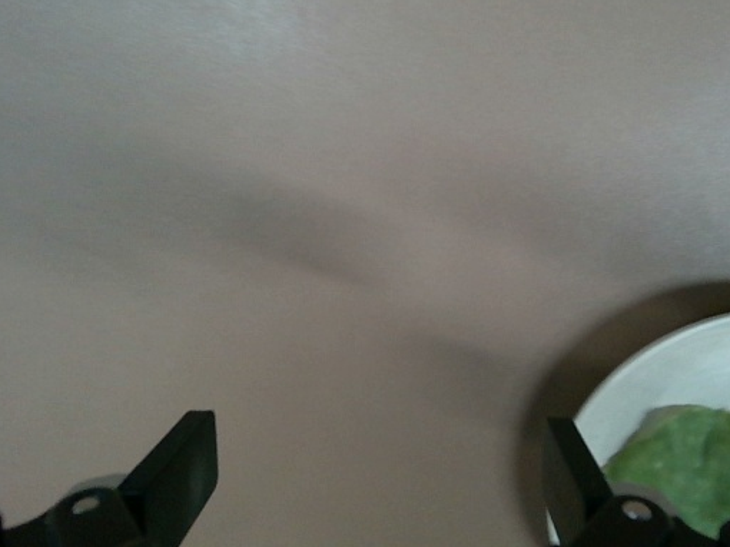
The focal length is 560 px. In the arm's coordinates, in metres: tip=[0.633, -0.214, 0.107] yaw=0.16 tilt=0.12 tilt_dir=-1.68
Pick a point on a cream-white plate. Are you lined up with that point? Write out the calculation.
Cream-white plate: at (723, 361)
Where the gripper would land: (401, 314)
Error right in the image ≈ 0.153 m
Error up in the image ≈ -0.021 m
Image right, in the arm's axes = (cos(yaw), sin(yaw)) = (cos(0.16), sin(0.16)) = (0.987, 0.159)
Image up, in the arm's axes = (-sin(yaw), cos(yaw)) = (-0.159, 0.987)
Move = error right × image right + error up × image up = 0.153 × (0.987, 0.159) + (-0.021) × (-0.159, 0.987) = (0.154, 0.004) m
New position = tip + move = (0.633, -0.214) + (0.154, 0.004) = (0.787, -0.210) m
Distance to move = √(0.154² + 0.004²) = 0.154 m
Lined up (within 0.02 m)? 0.154 ≥ 0.02, so no
